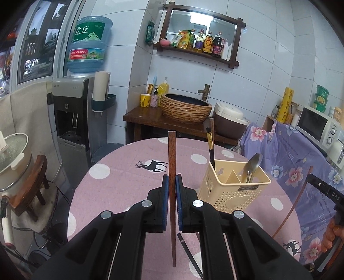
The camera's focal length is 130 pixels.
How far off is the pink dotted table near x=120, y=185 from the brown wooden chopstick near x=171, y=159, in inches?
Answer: About 11.3 in, straight-line.
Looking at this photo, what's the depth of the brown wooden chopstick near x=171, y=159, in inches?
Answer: 4.3 in.
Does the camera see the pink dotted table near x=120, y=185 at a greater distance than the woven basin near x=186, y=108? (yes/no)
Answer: No.
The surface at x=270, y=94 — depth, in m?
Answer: I'd estimate 1.014 m.
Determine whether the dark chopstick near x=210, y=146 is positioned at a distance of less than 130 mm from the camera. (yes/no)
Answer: No.
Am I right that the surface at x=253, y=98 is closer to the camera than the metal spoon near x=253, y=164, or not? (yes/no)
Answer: No.
